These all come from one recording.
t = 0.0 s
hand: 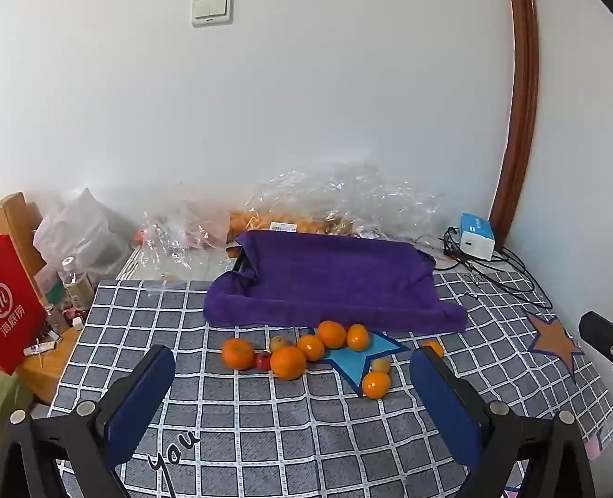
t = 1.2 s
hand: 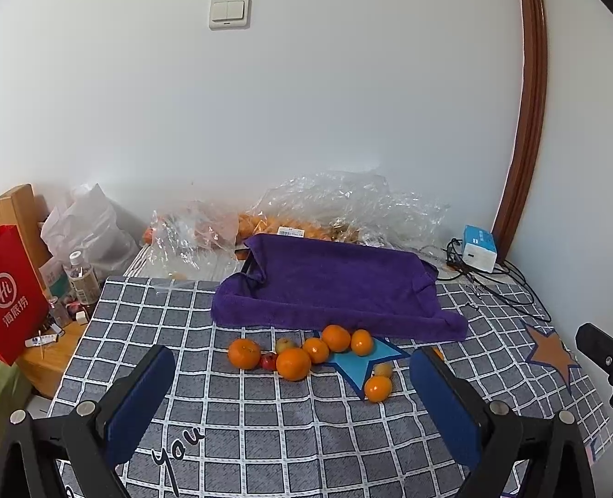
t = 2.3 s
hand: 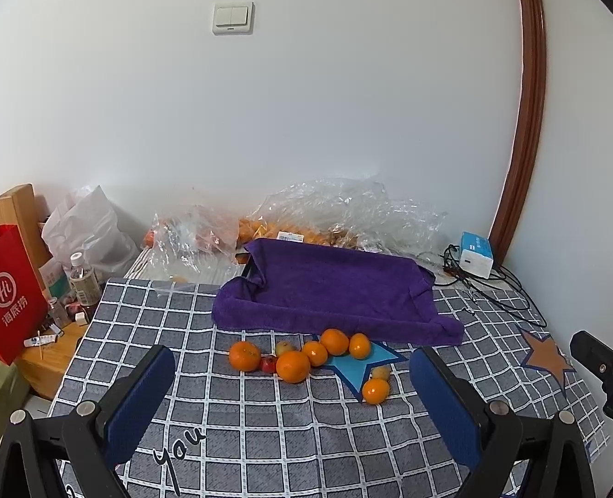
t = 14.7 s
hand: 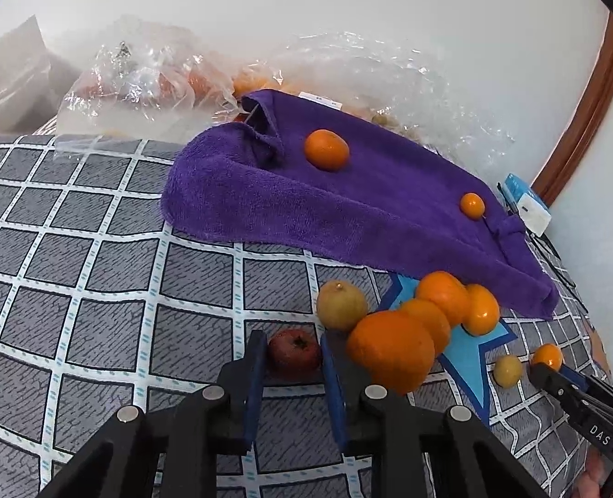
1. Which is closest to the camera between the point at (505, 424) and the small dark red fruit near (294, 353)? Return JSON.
{"result": "small dark red fruit near (294, 353)"}
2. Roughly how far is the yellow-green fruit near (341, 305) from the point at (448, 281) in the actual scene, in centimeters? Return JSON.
{"result_cm": 7.7}
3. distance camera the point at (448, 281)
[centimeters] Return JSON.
{"result_cm": 15.9}
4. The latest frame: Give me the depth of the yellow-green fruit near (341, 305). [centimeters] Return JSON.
{"result_cm": 13.0}
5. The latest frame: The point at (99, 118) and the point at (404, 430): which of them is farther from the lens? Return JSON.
{"result": "point at (99, 118)"}
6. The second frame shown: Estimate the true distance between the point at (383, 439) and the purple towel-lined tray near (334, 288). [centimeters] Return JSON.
{"result_cm": 27.3}
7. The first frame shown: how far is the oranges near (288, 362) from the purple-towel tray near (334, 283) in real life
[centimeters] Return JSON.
{"result_cm": 19.5}
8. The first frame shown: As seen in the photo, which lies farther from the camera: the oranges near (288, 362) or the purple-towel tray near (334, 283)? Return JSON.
{"result": "purple-towel tray"}
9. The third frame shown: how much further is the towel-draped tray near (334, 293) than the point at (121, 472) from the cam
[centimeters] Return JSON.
{"result_cm": 31.9}
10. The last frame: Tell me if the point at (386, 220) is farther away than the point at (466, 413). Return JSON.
{"result": true}
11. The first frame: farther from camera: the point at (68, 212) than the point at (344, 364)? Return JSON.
{"result": true}
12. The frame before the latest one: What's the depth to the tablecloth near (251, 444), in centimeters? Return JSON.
{"result_cm": 24.1}
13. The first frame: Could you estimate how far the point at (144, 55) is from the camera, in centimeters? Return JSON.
{"result_cm": 45.3}
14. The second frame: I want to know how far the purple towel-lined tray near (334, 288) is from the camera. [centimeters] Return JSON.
{"result_cm": 48.6}
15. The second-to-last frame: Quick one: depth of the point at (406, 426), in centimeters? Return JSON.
{"result_cm": 27.6}
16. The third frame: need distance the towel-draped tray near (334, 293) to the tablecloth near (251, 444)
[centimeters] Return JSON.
{"result_cm": 30.2}
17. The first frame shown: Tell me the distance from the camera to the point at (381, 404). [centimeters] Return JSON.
{"result_cm": 28.6}
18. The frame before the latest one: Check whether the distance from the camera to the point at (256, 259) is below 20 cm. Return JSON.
{"result": false}
